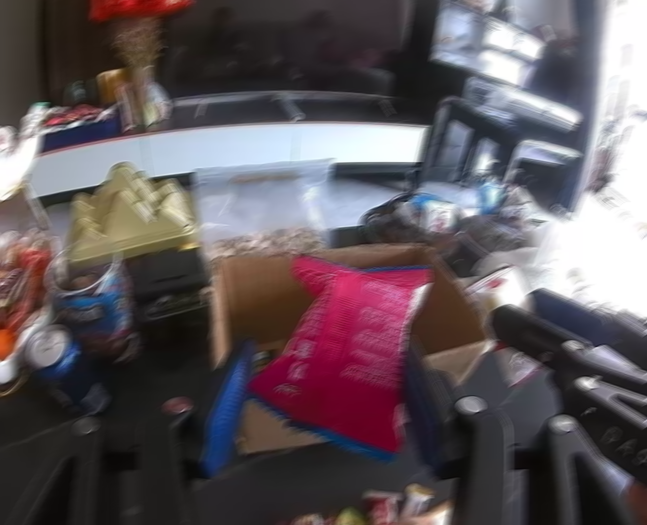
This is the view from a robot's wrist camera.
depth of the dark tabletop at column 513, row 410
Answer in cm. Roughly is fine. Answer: around 36 cm
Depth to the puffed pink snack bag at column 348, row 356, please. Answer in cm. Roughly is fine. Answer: around 10 cm
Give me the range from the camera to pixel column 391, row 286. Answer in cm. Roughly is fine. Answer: around 12 cm
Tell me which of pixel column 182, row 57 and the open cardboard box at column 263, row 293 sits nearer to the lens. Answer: the open cardboard box at column 263, row 293
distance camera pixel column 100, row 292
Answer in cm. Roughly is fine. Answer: around 29 cm
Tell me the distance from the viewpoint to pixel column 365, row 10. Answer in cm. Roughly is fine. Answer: around 126 cm
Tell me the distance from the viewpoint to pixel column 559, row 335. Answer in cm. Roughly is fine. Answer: around 11 cm
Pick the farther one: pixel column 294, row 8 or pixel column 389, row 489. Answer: pixel column 294, row 8
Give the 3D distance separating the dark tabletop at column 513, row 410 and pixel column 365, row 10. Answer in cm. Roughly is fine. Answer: around 171 cm
